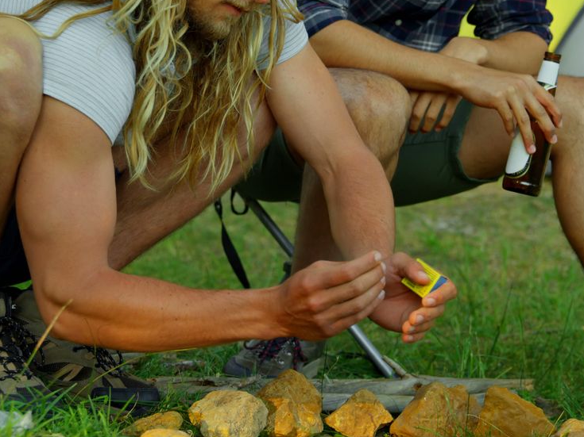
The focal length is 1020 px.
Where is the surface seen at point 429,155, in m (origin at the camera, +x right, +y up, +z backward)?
(0.39, 0.18, -2.89)

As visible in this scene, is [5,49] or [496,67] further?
[496,67]

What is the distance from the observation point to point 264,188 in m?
2.94

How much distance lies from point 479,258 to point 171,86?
2573 mm

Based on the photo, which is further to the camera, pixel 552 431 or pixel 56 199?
pixel 552 431

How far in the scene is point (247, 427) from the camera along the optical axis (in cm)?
204

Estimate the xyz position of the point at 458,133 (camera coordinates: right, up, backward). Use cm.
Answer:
(47, 24, -287)

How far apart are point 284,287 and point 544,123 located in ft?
3.32

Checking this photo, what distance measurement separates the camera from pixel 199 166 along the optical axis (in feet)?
7.90

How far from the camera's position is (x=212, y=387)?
8.03 ft

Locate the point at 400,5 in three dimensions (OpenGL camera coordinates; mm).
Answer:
(322, 633, -3012)

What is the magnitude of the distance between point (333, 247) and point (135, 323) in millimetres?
823

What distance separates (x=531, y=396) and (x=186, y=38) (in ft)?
4.24

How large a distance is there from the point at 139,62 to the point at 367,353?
46.0 inches

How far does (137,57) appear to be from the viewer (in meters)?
2.09

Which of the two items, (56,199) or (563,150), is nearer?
(56,199)

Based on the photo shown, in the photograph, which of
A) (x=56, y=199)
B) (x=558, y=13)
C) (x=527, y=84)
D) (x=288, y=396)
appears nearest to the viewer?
(x=56, y=199)

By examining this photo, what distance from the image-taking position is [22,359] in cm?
220

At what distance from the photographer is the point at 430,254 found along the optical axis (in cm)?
459

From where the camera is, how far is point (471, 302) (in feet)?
11.8

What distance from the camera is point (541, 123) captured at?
259cm

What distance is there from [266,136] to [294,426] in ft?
2.40

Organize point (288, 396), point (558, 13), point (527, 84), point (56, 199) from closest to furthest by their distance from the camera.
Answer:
point (56, 199) → point (288, 396) → point (527, 84) → point (558, 13)
